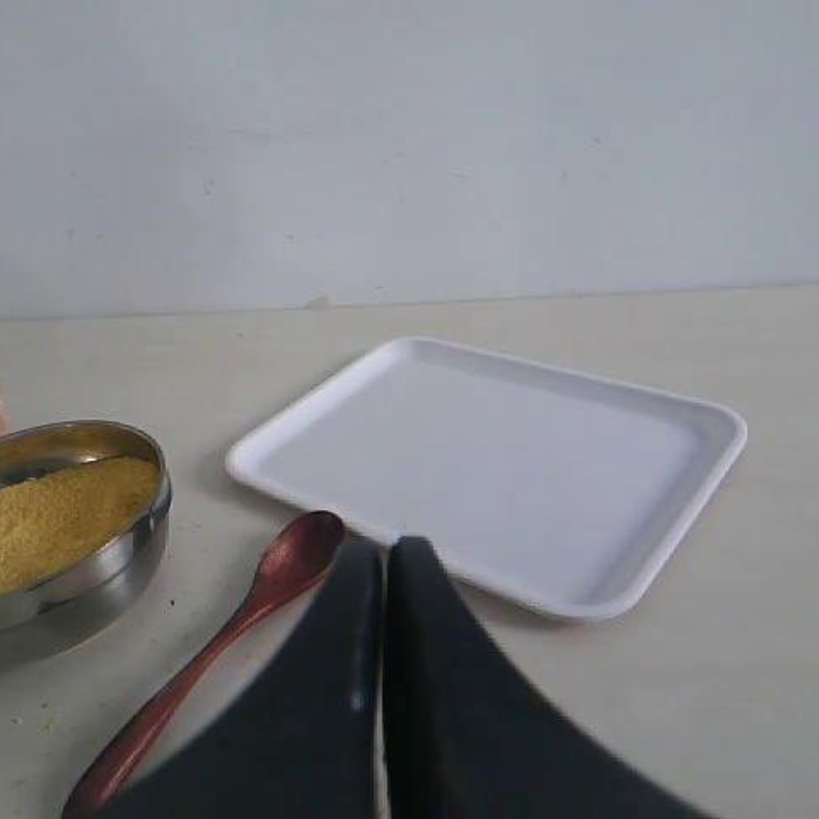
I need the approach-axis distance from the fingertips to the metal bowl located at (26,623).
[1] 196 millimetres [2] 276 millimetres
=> [1] 196 millimetres
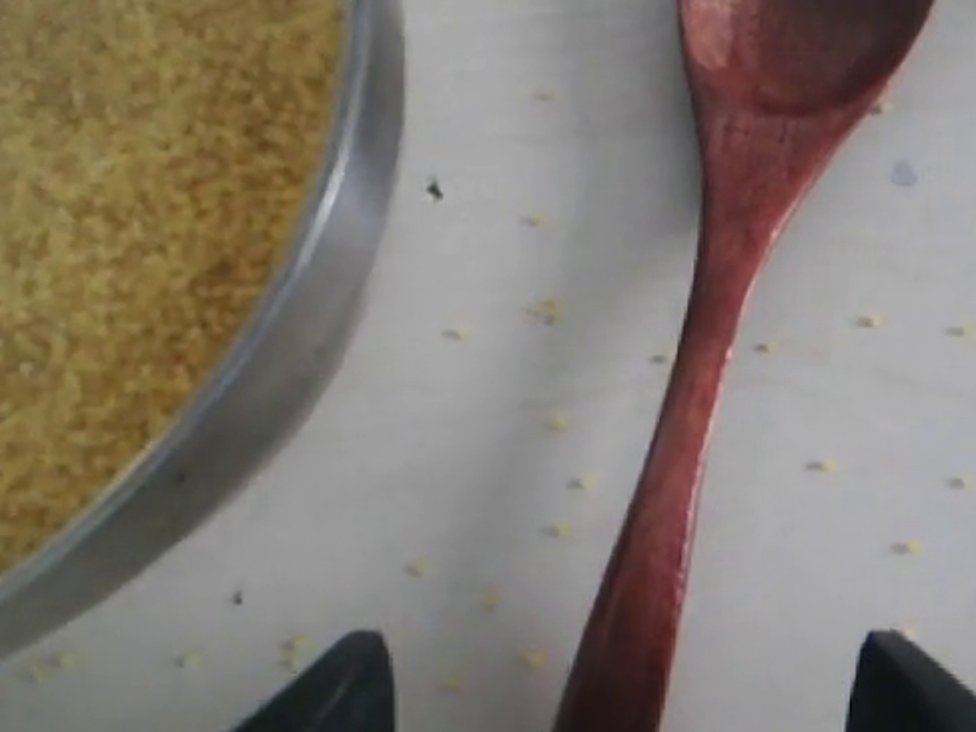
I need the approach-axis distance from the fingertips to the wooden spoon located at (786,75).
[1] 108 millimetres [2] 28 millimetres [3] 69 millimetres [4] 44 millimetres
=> [3] 69 millimetres
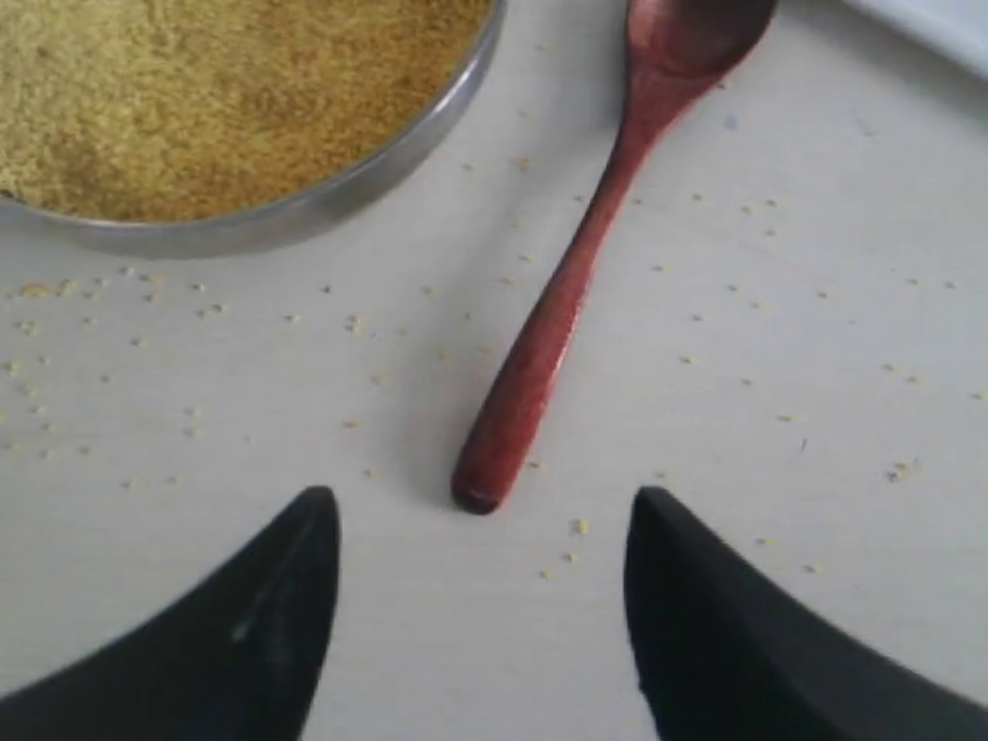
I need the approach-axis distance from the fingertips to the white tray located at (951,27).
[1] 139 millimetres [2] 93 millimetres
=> [1] 139 millimetres
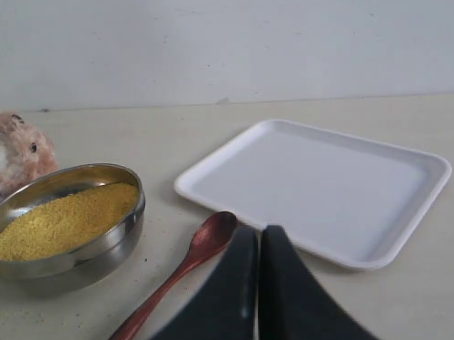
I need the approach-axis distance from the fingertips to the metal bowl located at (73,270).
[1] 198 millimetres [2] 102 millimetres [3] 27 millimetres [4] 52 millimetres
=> [1] 198 millimetres
